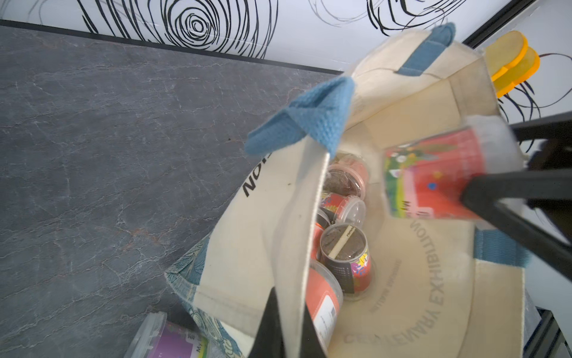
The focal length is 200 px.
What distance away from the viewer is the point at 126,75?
305 mm

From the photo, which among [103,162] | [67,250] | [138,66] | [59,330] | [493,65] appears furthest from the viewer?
[493,65]

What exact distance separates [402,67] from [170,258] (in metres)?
0.31

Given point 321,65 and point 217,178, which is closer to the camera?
point 217,178

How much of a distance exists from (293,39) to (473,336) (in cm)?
53.1

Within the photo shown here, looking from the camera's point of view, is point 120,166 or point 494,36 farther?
point 494,36

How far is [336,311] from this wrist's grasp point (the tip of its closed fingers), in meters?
0.13

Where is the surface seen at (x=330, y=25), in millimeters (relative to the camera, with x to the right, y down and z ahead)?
(105, -326, 449)

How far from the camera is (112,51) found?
30.8 centimetres

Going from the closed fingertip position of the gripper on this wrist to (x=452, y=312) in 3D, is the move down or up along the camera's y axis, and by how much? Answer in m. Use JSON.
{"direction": "down", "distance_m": 0.073}

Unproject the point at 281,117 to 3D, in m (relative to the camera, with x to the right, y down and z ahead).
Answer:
(-0.001, -0.025, 0.084)

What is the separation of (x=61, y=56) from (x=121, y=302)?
1.047 ft

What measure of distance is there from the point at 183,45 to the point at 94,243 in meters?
0.35

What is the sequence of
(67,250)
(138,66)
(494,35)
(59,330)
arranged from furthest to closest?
1. (494,35)
2. (138,66)
3. (67,250)
4. (59,330)

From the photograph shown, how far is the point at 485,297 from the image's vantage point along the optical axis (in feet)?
0.65

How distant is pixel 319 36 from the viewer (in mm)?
462

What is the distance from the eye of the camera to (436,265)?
0.23m

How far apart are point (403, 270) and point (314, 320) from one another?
0.457 ft

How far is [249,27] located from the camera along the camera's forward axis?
401 millimetres

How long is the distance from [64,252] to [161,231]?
90 mm

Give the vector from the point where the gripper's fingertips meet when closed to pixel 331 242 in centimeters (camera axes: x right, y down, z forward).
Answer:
(5.6, 1.9, 14.5)

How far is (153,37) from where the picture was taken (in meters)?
0.36

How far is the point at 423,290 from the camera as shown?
0.733ft

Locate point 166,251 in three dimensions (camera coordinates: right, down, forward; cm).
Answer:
(-14.6, 8.2, 24.9)

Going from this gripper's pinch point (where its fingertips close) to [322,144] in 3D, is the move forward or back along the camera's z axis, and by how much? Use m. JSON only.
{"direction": "back", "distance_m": 0.018}

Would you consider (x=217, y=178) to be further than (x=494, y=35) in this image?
No

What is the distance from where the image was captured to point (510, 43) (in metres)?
0.40
